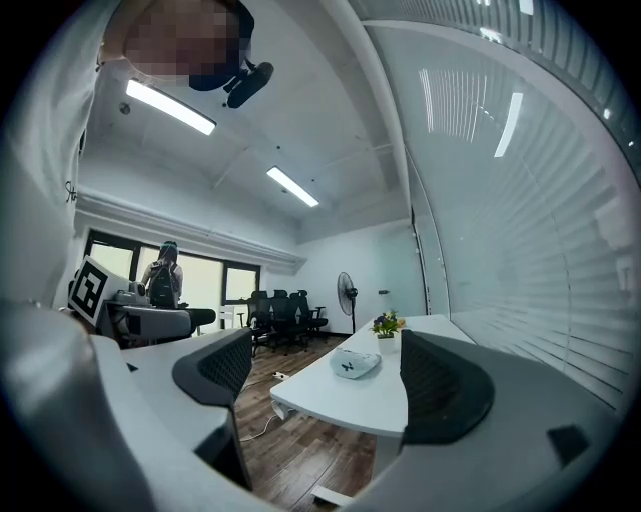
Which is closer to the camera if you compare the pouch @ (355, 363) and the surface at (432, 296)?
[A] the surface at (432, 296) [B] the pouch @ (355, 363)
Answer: [B]
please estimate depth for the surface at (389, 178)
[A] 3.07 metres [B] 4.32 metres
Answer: [A]
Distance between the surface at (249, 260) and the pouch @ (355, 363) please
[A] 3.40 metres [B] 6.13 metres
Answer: [A]
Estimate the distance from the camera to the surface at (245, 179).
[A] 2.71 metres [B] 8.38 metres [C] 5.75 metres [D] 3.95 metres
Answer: [A]
